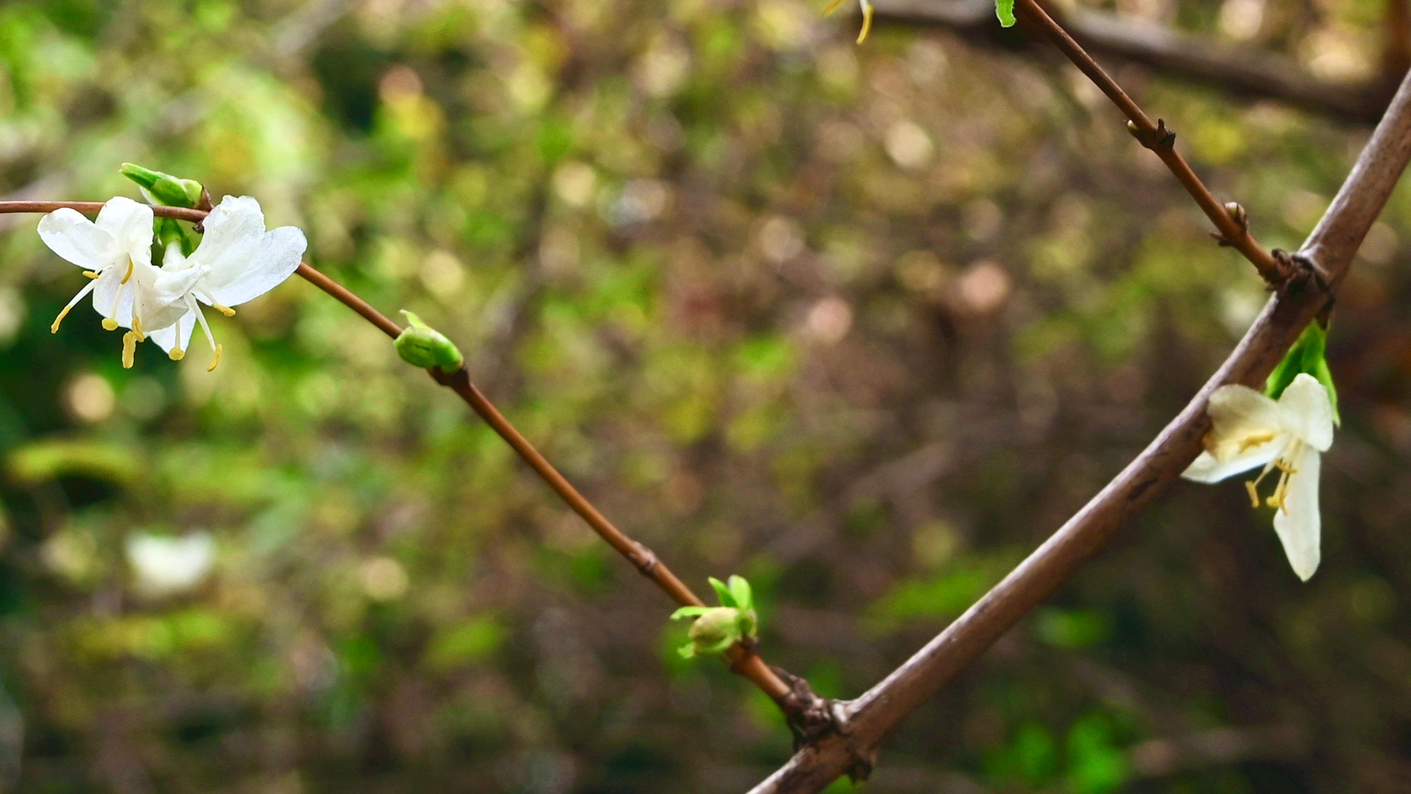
Say the depth of the thin twig located at (x=563, y=489).
A. 17.5cm
B. 12.1cm
A.
Say the depth of the spot at pixel (x=133, y=297).
A. 18.5cm
B. 11.0cm
A.
Say the depth of the spot at pixel (x=161, y=308).
A. 44.1cm
B. 11.9cm
C. 18.4cm
D. 28.5cm
C.
How long would a straight line from the thin twig located at (x=563, y=489) to the spot at pixel (x=161, y=308) be?
A. 2.7cm
B. 4.5cm
B.
